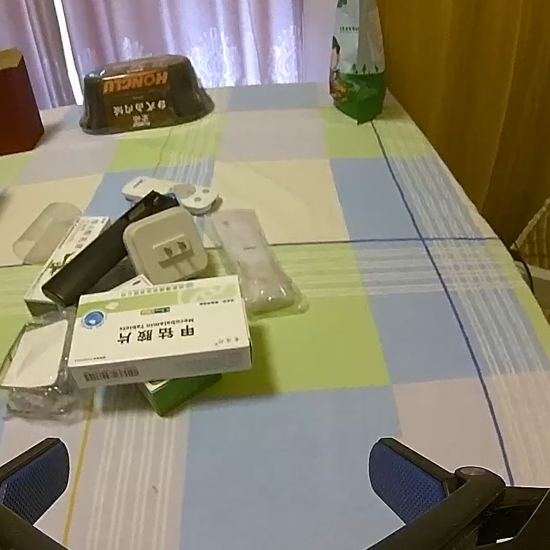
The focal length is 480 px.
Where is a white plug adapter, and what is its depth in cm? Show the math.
Location: (165, 244)
Opposite edges: (132, 262), (200, 236)
Size in the image = sqrt((200 - 132)^2 + (262 - 236)^2) = 73 px
Physical size: about 6.3 cm
Distance = focal length * physical size / size in the image = 480 * 6.3 / 73 = 41.4 cm
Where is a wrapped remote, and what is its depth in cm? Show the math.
Location: (255, 260)
Opposite edges: (230, 270), (273, 250)
Size in the image = sqrt((273 - 230)^2 + (270 - 250)^2) = 47 px
Physical size: about 4.4 cm
Distance = focal length * physical size / size in the image = 480 * 4.4 / 47 = 44.9 cm
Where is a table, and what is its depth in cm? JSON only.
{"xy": [438, 371], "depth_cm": 33.4}
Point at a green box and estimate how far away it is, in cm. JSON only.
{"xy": [178, 391], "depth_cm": 32.9}
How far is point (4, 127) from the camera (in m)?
0.64
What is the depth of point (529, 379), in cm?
31.5
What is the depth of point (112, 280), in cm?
41.9
